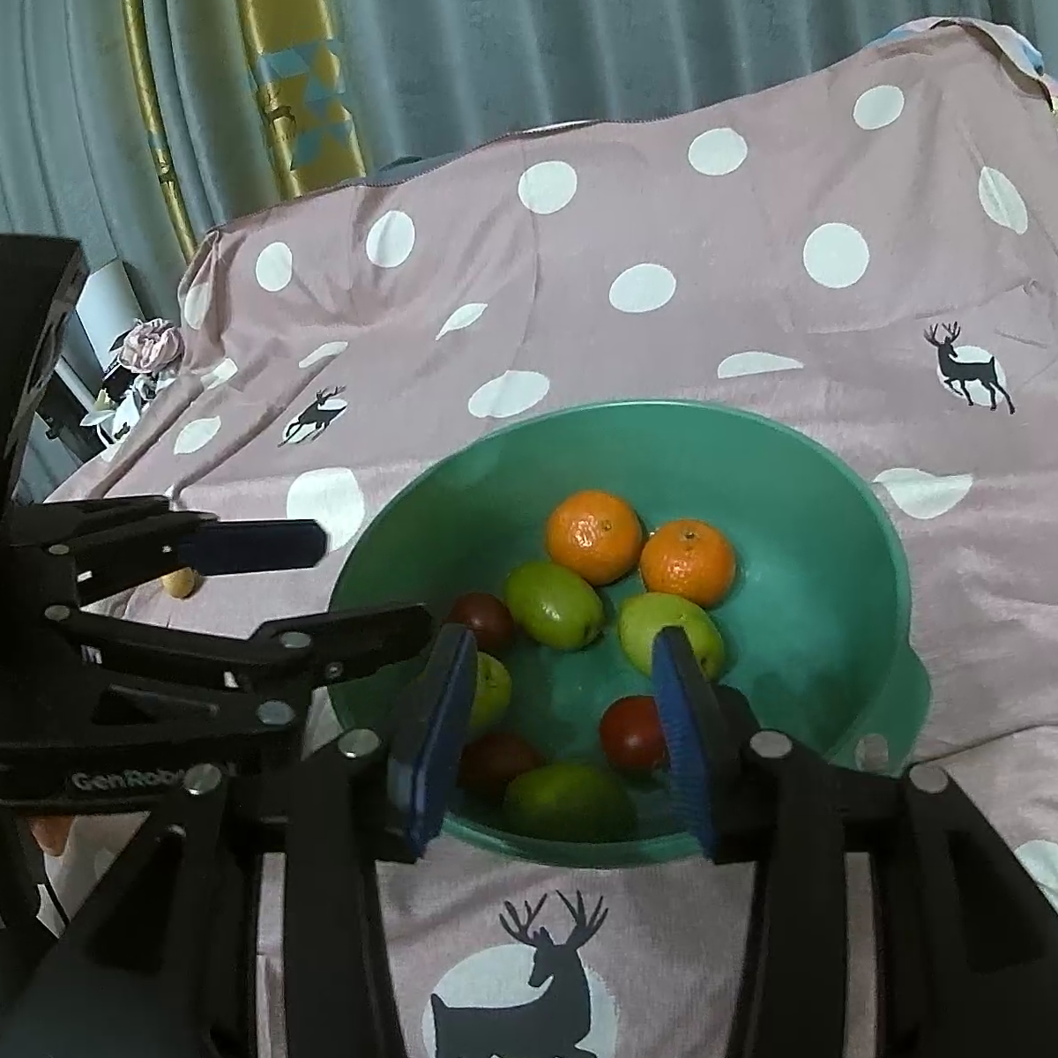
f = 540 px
Is the green bowl seen at x=814, y=619 supposed to come closer to the camera or go farther from the camera to get to the pink spotted cloth seen at x=765, y=252? Answer: Farther
Relative to the green bowl seen at x=814, y=619, is the green apple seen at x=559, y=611 on the left or the right in the image? Answer: Left
In the wrist camera image, does the green apple need to be moved right or left to be at the pink spotted cloth seen at x=765, y=252? Answer: Right
To head to the green apple, should the pink spotted cloth seen at x=765, y=252 move down or up in the image? Answer: Down
When the green bowl seen at x=814, y=619 is moved to the brown fruit seen at x=490, y=638, does it go right or left in the photo? Answer: Left
